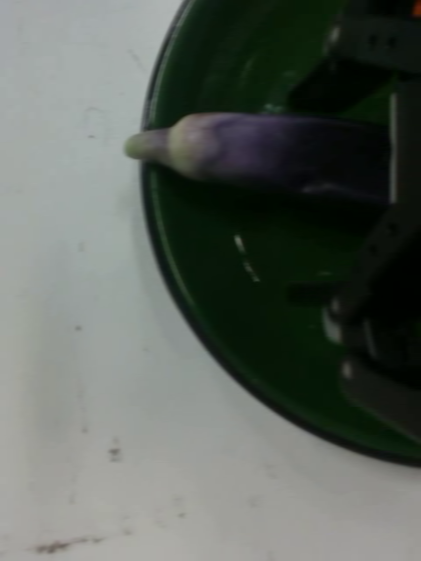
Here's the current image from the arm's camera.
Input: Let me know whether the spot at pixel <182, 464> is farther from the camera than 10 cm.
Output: Yes.
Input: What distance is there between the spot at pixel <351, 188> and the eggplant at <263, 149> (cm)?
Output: Around 3.3 cm.
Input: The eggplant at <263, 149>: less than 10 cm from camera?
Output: No.
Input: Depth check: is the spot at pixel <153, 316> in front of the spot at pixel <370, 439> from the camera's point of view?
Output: No.
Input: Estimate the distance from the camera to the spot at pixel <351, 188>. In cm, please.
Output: Around 18.1 cm.
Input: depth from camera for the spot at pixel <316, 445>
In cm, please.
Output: Around 21.7 cm.
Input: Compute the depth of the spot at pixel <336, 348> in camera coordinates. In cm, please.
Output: Around 20.8 cm.
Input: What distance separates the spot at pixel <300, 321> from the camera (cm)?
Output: Around 21.5 cm.
